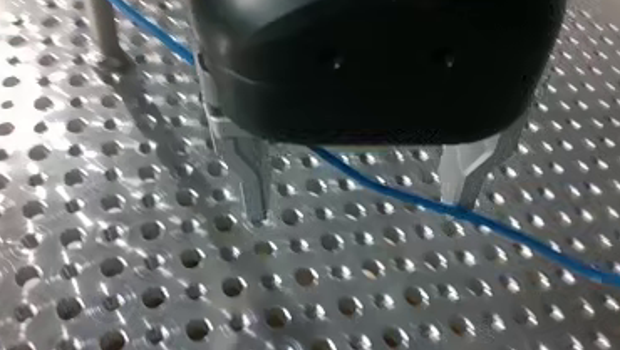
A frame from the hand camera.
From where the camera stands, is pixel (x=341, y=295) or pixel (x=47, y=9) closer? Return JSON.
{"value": "pixel (x=341, y=295)"}
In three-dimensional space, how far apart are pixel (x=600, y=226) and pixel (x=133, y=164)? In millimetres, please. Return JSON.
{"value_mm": 218}
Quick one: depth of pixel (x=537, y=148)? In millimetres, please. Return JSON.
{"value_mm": 268}
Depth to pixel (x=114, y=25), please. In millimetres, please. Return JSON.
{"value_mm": 239}
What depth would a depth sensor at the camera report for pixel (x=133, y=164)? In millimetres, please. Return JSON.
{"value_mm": 221}
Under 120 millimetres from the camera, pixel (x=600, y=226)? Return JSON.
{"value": false}
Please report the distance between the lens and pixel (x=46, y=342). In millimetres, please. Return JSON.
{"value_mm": 172}
